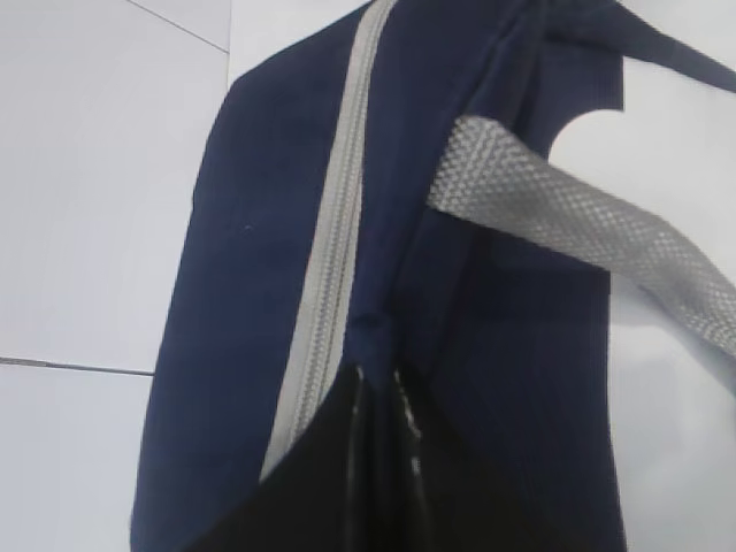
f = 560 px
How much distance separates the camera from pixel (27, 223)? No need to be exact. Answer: 0.47 m
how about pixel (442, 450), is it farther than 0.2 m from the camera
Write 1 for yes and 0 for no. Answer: 0
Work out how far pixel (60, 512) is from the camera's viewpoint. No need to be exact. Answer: 0.45 m
